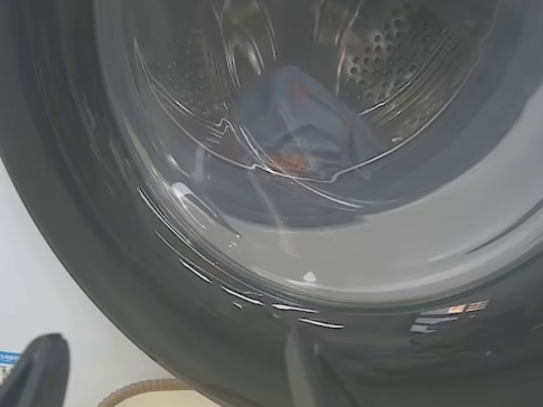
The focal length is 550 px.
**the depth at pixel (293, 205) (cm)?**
About 47.6cm.

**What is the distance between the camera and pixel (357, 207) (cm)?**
About 47.4cm.

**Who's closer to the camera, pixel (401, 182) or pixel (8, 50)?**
Pixel (8, 50).

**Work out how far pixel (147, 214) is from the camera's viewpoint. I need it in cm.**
About 41.4cm.

